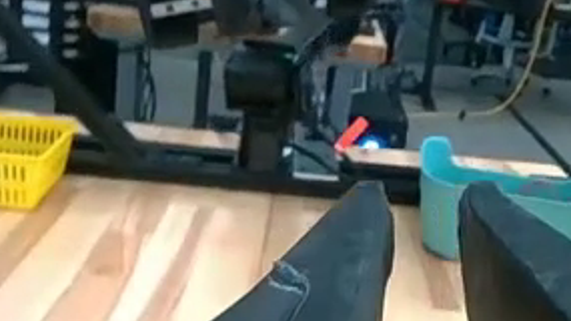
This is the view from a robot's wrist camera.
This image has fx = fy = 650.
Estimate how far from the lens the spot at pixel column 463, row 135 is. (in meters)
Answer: Around 3.497 meters
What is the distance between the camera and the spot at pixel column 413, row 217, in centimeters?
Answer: Around 68.9 centimeters
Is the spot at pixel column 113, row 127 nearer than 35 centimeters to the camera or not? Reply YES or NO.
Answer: NO
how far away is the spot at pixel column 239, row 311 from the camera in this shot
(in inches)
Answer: Around 2.7 inches
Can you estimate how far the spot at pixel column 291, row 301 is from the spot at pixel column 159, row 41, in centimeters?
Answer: Around 47.8 centimeters
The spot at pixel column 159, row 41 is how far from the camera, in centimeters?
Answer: Around 52.3 centimeters
